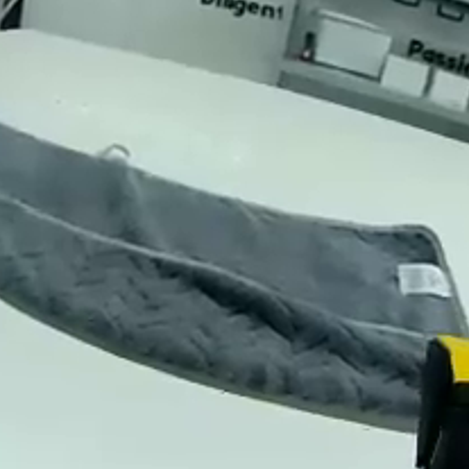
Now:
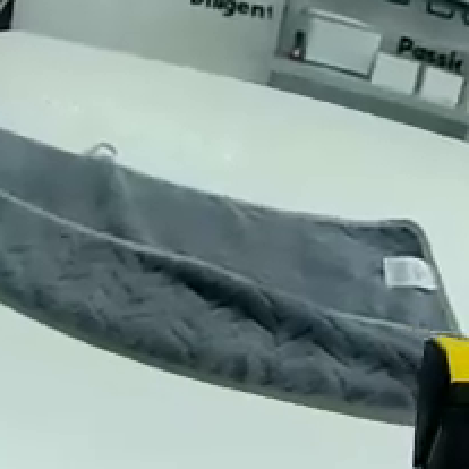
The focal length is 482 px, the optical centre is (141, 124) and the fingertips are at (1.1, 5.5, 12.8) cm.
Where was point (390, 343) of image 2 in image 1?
[407, 352]
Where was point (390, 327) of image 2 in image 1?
[407, 335]
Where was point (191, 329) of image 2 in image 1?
[208, 338]
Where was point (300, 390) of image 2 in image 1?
[317, 400]
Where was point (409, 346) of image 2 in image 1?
[421, 353]
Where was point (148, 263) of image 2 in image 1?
[164, 270]
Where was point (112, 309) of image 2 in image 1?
[128, 316]
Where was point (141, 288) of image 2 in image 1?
[157, 295]
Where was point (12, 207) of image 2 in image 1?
[24, 212]
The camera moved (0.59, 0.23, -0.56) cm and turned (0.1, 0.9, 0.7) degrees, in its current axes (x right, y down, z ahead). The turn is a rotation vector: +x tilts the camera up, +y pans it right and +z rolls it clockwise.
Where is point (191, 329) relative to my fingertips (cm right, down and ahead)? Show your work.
In image 1: (208, 338)
Lens distortion: too large to triangulate
Depth ~ 26.9 cm
Right of the camera ~ 3.0 cm
Down from the camera ~ 12.3 cm
Offset = (right, down, depth) - fingertips = (3.0, 12.3, 26.9) - (1.1, 5.5, 12.8) = (1.9, 6.8, 14.1) cm
Between the fingers? no
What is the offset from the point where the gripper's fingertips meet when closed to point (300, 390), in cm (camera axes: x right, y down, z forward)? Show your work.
In image 1: (317, 400)
Lens distortion: too large to triangulate
Depth ~ 23.0 cm
Right of the camera ~ 8.9 cm
Down from the camera ~ 14.9 cm
Offset = (right, down, depth) - fingertips = (8.9, 14.9, 23.0) - (1.1, 5.5, 12.8) = (7.8, 9.4, 10.2) cm
Between the fingers? no
